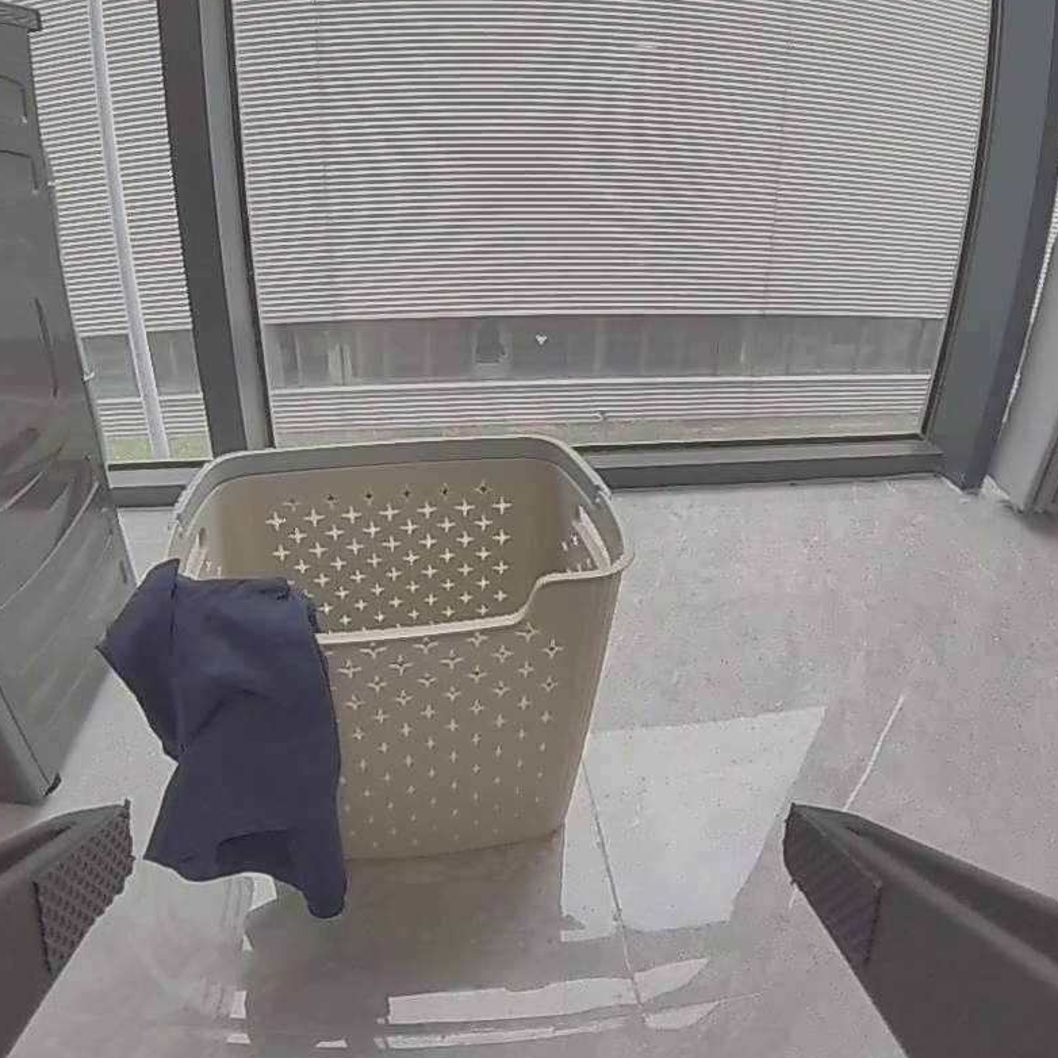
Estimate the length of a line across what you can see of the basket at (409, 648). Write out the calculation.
True size ≈ 42.6 cm
Endpoints: (387, 440), (432, 857)
Apparent size = √((432 − 387)² + (857 − 440)²) = 419 px
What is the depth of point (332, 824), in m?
0.518
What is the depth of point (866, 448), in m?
1.374
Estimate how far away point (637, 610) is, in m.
1.009
